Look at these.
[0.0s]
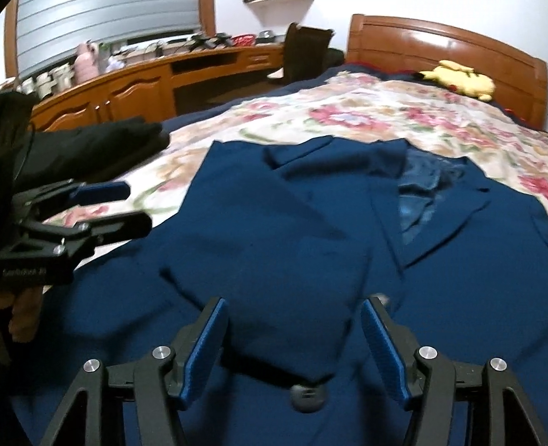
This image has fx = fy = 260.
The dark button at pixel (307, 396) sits 9.5 cm from the camera.
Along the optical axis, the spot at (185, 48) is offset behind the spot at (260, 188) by 105.3 cm.
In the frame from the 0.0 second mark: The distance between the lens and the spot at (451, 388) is 4.5 cm.
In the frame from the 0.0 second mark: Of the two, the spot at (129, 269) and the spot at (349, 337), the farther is the spot at (129, 269).
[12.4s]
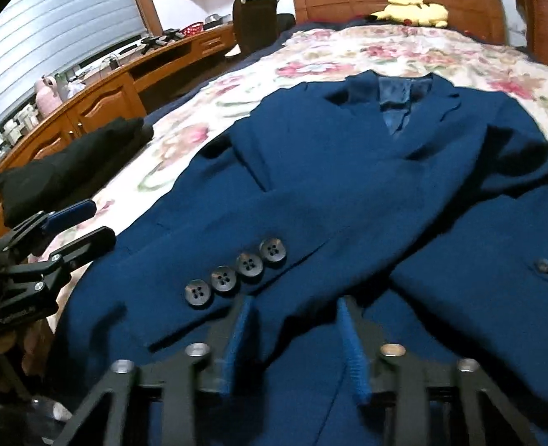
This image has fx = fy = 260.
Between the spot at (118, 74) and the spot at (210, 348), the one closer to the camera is the spot at (210, 348).
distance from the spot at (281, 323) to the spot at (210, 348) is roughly 5.4 cm
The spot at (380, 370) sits 6.6 cm from the camera.
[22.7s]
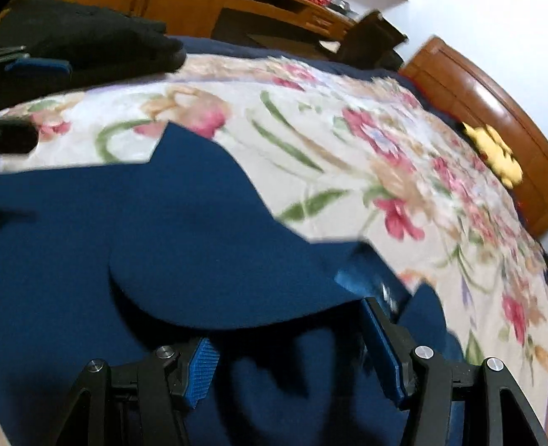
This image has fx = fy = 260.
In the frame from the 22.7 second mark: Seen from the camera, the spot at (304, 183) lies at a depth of 30.3 cm.
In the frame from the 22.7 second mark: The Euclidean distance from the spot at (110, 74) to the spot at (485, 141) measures 159.7 cm.
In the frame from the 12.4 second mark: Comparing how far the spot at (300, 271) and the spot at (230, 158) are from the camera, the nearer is the spot at (300, 271).
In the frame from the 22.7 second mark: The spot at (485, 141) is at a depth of 101.2 cm.
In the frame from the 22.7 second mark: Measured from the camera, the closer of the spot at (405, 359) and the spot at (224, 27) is the spot at (405, 359).
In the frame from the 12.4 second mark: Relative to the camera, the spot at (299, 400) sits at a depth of 10.5 cm.
